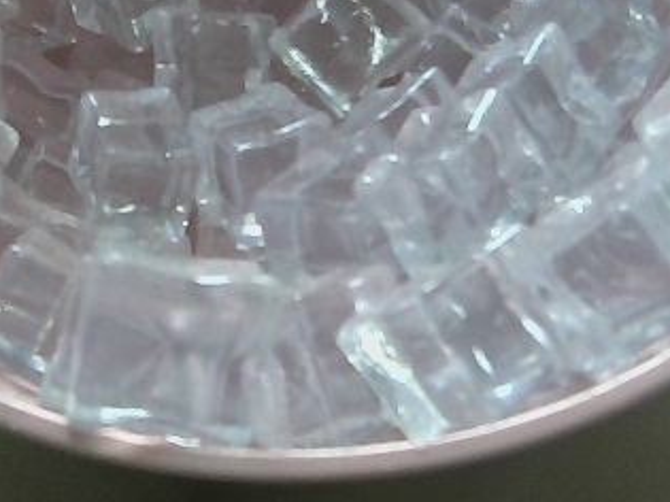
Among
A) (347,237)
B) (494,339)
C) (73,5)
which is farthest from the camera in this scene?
(73,5)

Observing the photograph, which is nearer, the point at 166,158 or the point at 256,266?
the point at 256,266

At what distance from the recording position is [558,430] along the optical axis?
128 mm

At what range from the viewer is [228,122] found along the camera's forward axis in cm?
19.0

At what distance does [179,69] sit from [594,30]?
8.5cm

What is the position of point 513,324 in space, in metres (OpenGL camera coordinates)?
(0.025, -0.010, -0.143)

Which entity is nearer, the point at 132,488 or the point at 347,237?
the point at 347,237

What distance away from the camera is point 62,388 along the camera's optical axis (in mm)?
132

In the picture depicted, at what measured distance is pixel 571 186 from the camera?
0.163m

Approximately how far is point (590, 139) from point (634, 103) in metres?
0.012

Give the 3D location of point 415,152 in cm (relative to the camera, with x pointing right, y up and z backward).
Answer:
(1.4, 1.7, -17.3)

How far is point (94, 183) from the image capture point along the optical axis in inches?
7.23

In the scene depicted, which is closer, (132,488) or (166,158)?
(166,158)

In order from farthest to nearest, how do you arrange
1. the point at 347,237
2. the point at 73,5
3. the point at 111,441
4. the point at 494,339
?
the point at 73,5 → the point at 347,237 → the point at 494,339 → the point at 111,441

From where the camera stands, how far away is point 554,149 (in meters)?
0.168

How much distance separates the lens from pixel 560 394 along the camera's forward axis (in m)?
0.132

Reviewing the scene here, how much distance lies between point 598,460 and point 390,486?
1.80 inches

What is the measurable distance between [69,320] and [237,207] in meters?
0.048

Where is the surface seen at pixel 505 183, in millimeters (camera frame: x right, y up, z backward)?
(28, 11, -166)

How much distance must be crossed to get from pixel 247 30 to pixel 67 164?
0.050 m

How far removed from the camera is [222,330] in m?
0.148

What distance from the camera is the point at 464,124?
17.3 centimetres

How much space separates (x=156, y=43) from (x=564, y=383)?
0.119m
